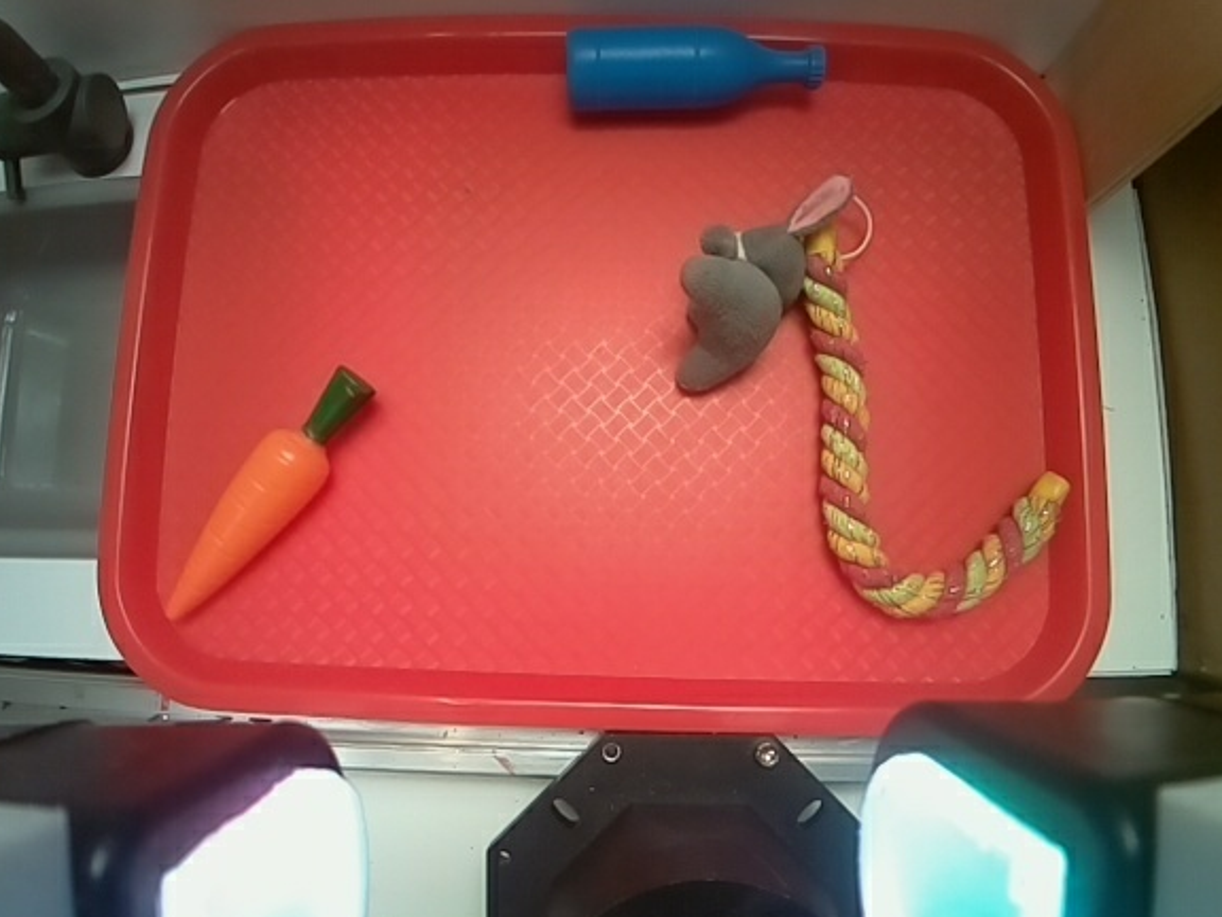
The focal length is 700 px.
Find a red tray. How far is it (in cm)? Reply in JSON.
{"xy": [575, 659], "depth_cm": 32.8}
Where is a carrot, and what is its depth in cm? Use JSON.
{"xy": [259, 508], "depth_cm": 31.7}
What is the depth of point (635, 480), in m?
0.34
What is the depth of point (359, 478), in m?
0.33
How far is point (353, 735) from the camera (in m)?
0.33
